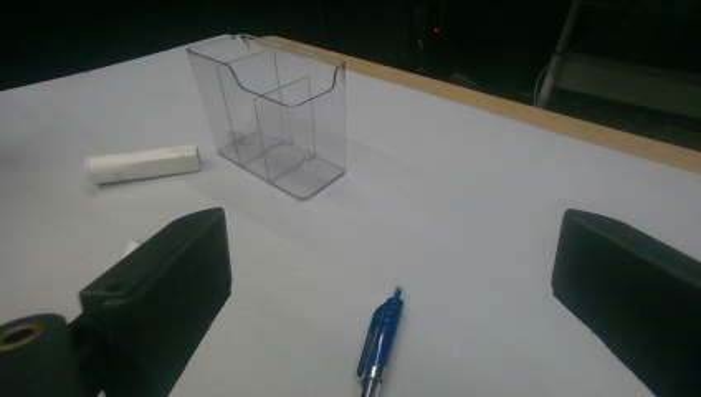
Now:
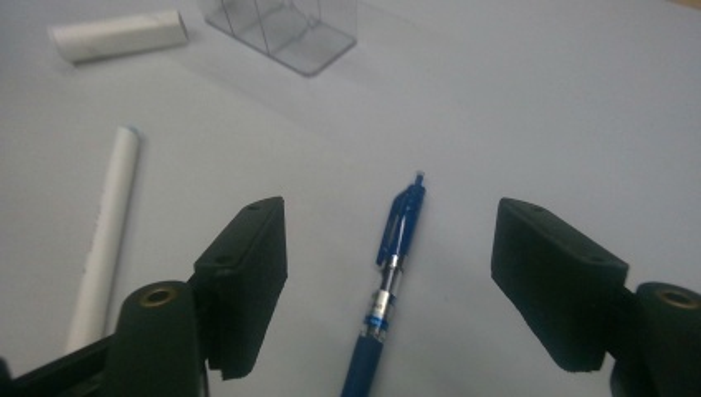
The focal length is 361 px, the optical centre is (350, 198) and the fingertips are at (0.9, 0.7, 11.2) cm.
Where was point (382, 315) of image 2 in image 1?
out of view
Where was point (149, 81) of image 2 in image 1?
[161, 201]
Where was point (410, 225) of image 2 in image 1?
[389, 337]
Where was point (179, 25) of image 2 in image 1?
[195, 156]
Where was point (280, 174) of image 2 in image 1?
[268, 285]
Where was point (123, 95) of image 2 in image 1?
[135, 212]
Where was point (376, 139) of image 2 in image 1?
[359, 255]
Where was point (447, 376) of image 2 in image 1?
out of view
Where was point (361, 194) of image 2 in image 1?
[344, 306]
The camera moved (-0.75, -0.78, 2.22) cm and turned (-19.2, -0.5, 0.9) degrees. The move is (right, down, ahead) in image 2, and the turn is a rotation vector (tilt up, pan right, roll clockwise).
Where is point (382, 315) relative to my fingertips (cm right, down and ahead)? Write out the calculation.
Match in image 1: out of view, so can't triangulate
Depth by eye: about 16.3 cm
Right of the camera = (x - centre x) * depth / focal length = (382 - 350) * 16.3 / 361 = 1.4 cm
Down from the camera = (y - centre y) * depth / focal length = (315 - 198) * 16.3 / 361 = 5.3 cm
Offset = (right, down, depth) - fingertips = (1.4, 5.3, 16.3) - (0.9, 0.7, 11.2) = (0.5, 4.6, 5.1) cm
If I closed now, would that point be between the fingertips? no
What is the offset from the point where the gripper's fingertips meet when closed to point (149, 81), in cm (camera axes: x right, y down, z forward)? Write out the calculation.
Match in image 1: (161, 201)
Lens distortion: small
Without the rotation = (161, 201) rotated by (19.2, 0.5, -0.9) degrees = (154, 79)
Parallax in x = 154 - 149 = 5 px, too small to triangulate
Depth by eye: about 26.6 cm
Right of the camera = (x - centre x) * depth / focal length = (149 - 350) * 26.6 / 361 = -14.8 cm
Down from the camera = (y - centre y) * depth / focal length = (81 - 198) * 26.6 / 361 = -8.6 cm
Offset = (right, down, depth) - fingertips = (-14.8, -8.6, 26.6) - (0.9, 0.7, 11.2) = (-15.7, -9.3, 15.4) cm
If I closed now, would that point be between the fingertips? no
